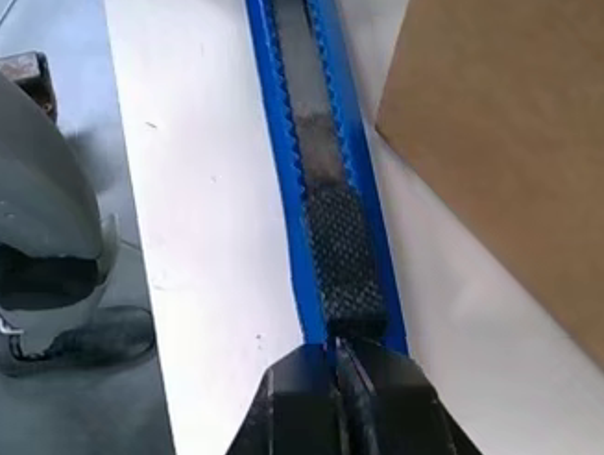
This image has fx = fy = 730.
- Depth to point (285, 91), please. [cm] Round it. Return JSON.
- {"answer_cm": 13}
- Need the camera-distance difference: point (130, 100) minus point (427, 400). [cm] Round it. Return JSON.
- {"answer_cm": 7}
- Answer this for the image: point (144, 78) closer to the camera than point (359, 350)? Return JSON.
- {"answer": false}
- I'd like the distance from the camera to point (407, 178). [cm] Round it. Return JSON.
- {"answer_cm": 13}
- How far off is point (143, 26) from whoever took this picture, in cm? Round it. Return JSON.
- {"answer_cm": 15}
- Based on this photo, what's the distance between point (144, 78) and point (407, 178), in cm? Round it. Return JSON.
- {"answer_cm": 5}
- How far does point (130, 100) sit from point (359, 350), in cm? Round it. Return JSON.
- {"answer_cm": 8}
